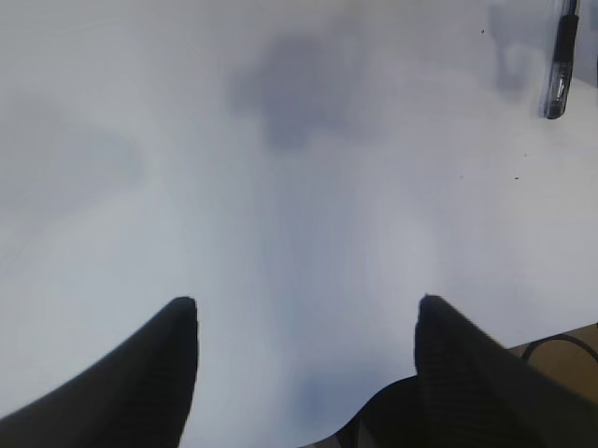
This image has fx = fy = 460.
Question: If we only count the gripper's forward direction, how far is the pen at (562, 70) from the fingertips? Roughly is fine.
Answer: 9 in.

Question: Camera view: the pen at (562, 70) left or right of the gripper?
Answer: Right.

